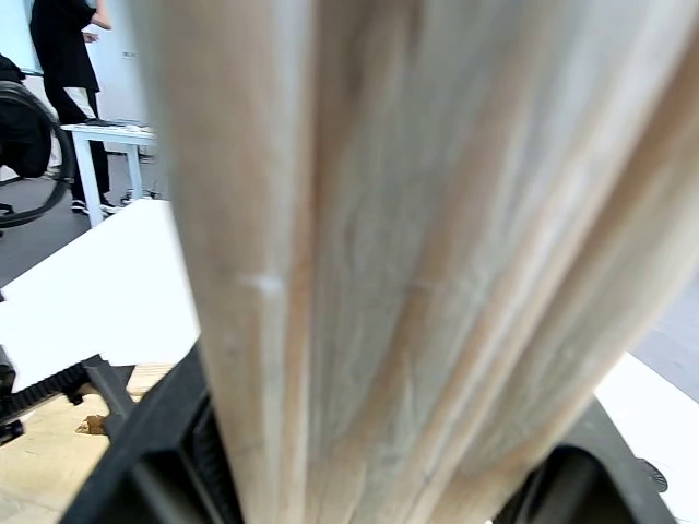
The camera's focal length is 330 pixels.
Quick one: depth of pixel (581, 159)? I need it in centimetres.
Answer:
Roughly 4cm
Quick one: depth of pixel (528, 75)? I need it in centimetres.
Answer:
Roughly 4cm
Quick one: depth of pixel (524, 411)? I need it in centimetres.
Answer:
Roughly 5cm
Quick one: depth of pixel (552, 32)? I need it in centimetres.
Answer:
Roughly 4cm
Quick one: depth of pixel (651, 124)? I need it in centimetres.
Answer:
Roughly 4cm
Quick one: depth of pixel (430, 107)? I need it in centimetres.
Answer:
Roughly 4cm
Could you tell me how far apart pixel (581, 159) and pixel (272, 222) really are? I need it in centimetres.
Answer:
Roughly 4cm
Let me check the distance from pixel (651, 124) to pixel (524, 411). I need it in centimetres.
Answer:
Roughly 4cm
